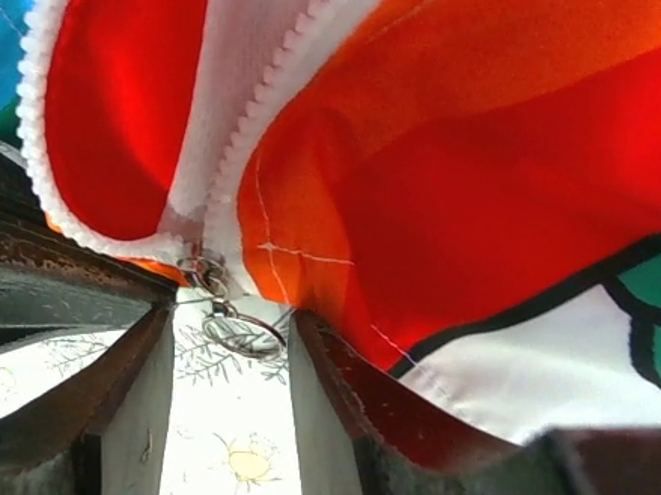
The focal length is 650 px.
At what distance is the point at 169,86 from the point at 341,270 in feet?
0.164

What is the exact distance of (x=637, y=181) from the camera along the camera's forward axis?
10.5 cm

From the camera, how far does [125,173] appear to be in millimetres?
115

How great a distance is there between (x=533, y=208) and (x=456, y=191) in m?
0.013

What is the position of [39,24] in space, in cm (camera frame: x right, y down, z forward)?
(-4.2, -3.2, 8.8)

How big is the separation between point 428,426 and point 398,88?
0.186 ft

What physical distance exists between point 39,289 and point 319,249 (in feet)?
0.191

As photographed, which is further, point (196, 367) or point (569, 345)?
point (196, 367)

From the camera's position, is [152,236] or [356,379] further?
[152,236]

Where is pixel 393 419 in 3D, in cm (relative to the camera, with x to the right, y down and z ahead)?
(0.8, 2.2, 8.6)

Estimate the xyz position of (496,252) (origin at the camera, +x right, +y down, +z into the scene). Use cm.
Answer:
(2.9, 0.1, 12.1)

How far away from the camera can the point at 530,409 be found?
0.136 metres

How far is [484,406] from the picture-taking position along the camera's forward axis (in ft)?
0.461

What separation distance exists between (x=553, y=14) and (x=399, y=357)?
0.244 ft

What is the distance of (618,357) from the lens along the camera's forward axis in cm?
11.8

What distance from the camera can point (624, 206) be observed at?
0.360 feet

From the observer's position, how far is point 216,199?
12.1 cm

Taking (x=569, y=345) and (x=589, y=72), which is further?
(x=569, y=345)

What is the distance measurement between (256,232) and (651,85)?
70mm

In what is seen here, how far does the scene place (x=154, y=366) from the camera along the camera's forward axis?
11.1cm

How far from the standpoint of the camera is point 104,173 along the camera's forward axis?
0.112 metres

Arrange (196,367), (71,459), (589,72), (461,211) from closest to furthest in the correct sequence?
(71,459), (589,72), (461,211), (196,367)

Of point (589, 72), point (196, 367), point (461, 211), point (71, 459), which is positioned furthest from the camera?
point (196, 367)
